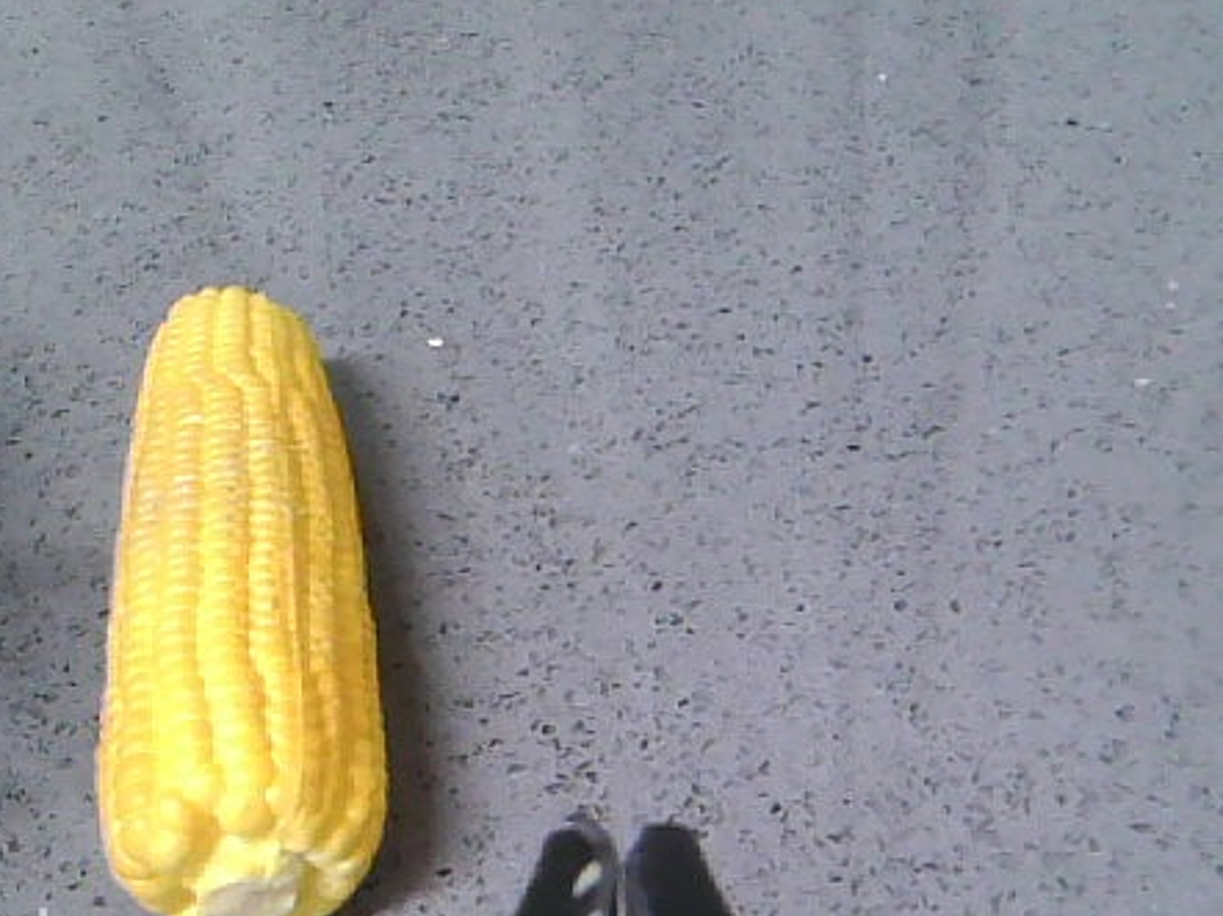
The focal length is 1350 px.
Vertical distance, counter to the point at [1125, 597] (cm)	0.0
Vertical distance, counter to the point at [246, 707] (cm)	4.8
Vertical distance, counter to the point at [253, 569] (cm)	4.7
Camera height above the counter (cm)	23.6
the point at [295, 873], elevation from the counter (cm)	2.9
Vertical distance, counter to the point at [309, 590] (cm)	4.1
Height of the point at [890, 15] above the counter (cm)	0.0
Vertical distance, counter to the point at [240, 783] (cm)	4.6
